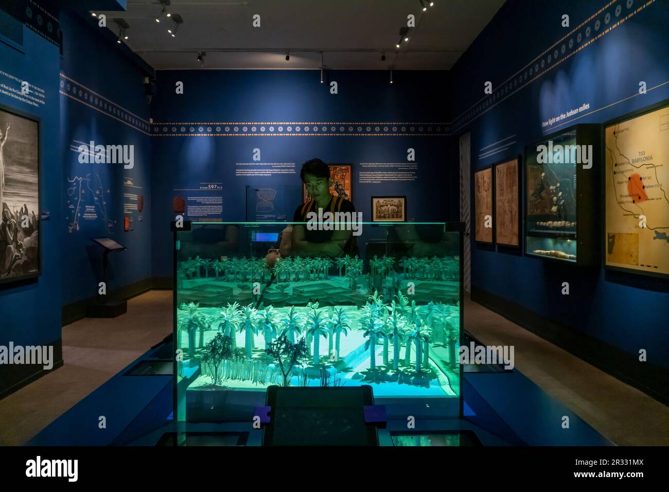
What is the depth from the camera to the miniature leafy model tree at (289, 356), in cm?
189.9
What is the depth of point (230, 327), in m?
1.880
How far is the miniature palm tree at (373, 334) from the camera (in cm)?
190.1
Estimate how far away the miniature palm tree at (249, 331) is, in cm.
188.1
